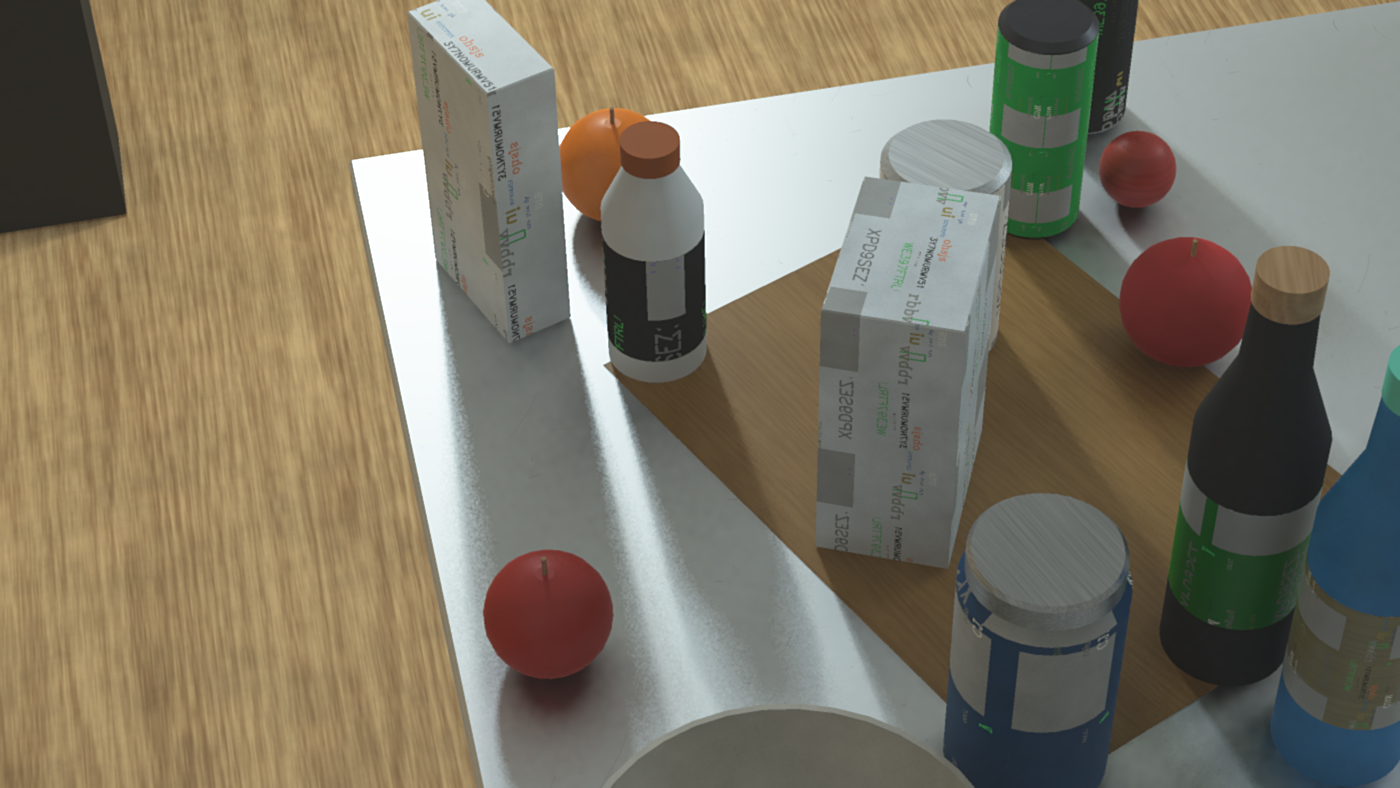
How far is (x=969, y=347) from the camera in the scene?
1183mm

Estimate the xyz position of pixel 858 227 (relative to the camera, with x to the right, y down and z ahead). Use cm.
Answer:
(7.4, -7.7, 120.6)

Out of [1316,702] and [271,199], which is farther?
[271,199]

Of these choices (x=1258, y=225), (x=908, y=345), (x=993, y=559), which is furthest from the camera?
(x=1258, y=225)

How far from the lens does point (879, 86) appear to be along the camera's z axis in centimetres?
154.2

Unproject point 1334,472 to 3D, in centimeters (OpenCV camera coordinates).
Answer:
(31.9, 4.0, 130.5)

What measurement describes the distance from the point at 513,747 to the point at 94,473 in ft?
4.290

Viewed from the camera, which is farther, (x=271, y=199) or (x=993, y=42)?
(x=993, y=42)

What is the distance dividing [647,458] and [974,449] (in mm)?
166

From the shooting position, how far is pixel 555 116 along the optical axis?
130.3 cm

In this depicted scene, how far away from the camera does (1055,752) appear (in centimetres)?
111.5

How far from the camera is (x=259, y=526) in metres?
2.351

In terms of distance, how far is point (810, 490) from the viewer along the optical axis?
1.302 metres

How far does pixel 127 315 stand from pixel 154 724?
0.526m

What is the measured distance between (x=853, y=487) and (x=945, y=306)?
0.117m

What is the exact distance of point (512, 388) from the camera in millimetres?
1359

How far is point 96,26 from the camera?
291.1 cm
